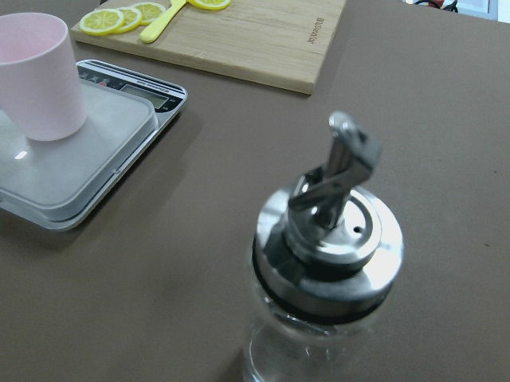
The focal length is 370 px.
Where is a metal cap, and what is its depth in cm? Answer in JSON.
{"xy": [328, 246], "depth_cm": 11.6}
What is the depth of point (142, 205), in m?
0.331
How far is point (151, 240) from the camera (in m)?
0.309
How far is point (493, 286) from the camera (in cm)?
29.4
